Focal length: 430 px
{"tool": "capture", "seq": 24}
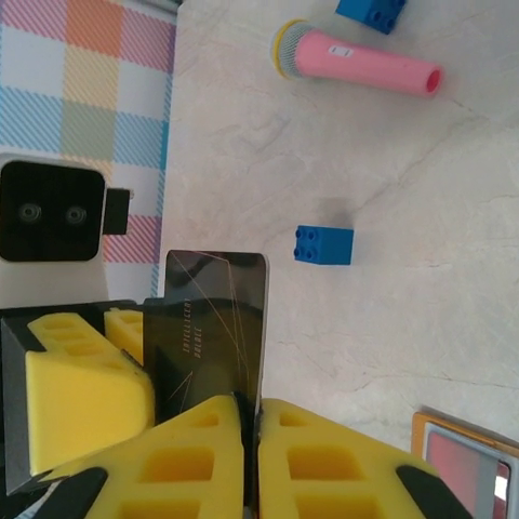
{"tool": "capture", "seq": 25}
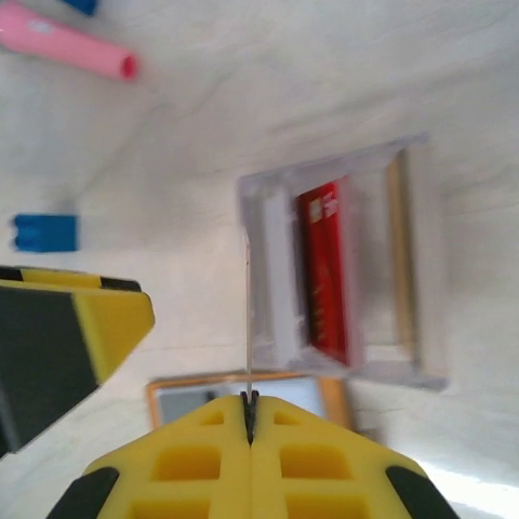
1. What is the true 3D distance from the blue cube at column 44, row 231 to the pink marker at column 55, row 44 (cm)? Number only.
14.5
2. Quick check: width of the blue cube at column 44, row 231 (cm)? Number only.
3.0
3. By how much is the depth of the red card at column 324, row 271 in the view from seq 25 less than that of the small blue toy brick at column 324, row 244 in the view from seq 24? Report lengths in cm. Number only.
14.6
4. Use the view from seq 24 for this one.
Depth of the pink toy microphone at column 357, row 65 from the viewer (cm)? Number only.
33.7
